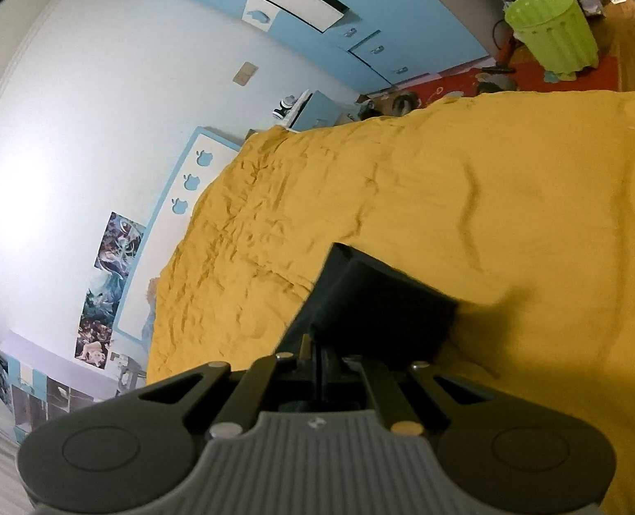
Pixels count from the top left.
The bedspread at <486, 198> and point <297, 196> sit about 21.4 in from each other.
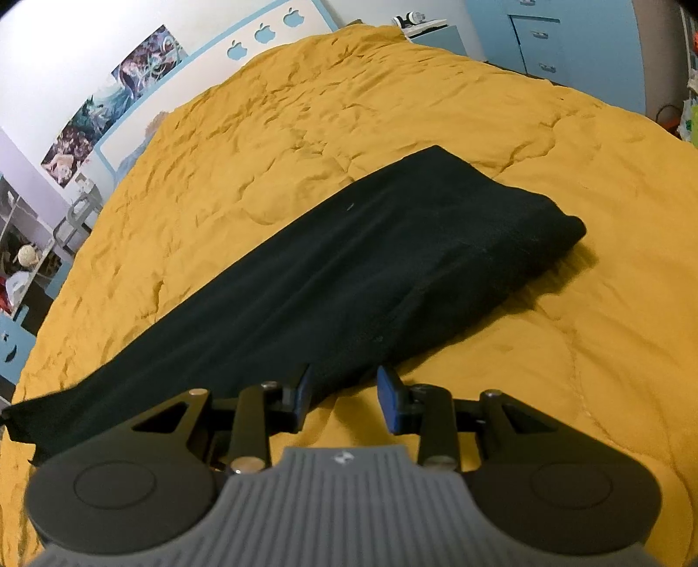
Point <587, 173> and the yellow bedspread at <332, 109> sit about 20.2 in from each other.
